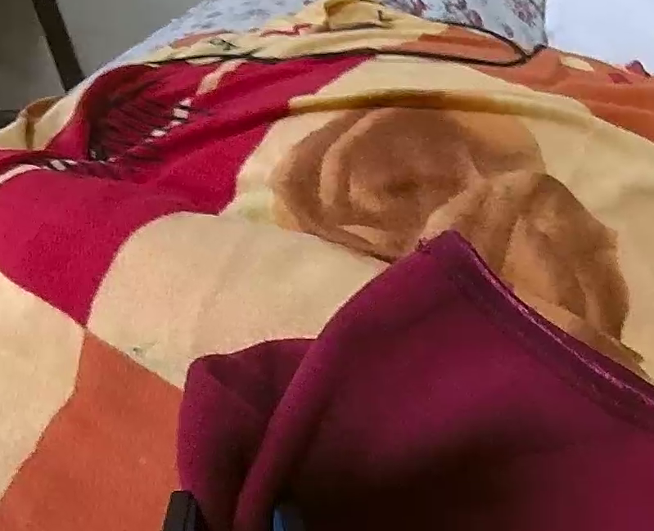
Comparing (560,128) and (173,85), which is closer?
(560,128)

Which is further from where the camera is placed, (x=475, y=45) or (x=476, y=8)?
(x=476, y=8)

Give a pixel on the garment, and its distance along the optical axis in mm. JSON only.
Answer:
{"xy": [551, 497], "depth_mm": 108}

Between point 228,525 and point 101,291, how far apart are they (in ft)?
0.401

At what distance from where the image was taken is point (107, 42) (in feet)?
4.571

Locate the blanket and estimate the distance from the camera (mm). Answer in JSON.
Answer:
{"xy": [142, 259], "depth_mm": 188}

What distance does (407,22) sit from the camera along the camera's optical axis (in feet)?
1.384

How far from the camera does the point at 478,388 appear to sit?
116 millimetres

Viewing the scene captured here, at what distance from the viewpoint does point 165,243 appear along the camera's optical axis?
0.192m

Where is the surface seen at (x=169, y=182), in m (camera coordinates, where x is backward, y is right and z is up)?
(-0.273, -0.086, 0.049)

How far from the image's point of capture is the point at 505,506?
0.108 meters

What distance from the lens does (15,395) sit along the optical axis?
0.598 feet

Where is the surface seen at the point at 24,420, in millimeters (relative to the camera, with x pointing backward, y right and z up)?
(-176, -125, -61)

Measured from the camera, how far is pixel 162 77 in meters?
0.389

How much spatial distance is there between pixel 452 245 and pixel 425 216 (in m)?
0.109

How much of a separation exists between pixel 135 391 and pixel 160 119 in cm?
24.4

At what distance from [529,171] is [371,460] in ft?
0.602

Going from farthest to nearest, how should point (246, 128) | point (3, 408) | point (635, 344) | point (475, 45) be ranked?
1. point (475, 45)
2. point (246, 128)
3. point (635, 344)
4. point (3, 408)

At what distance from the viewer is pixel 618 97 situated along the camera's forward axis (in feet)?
0.940
